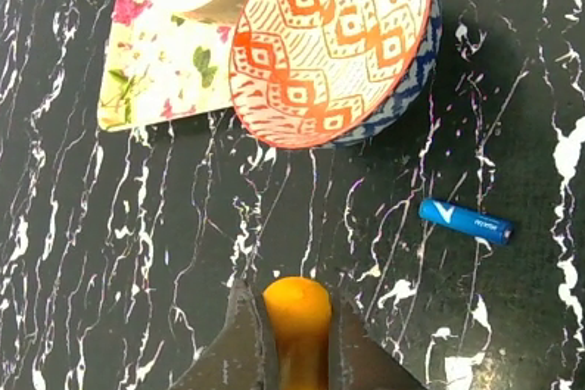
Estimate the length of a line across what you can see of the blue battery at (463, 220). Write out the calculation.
Real span ≈ 4.4 cm
Opposite edges: (420, 206), (510, 235)
Span in the image = √((510 − 420)² + (235 − 206)²) = 95 px
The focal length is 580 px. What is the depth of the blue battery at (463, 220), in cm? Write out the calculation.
Distance = focal length × real span / span in the image = 580 × 4.4 / 95 = 26.9 cm
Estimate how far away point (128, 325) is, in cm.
40.8
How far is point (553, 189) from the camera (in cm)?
24.4
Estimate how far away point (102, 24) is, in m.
0.511
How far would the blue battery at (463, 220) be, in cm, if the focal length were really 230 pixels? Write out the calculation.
Distance = focal length × real span / span in the image = 230 × 4.4 / 95 = 10.7 cm
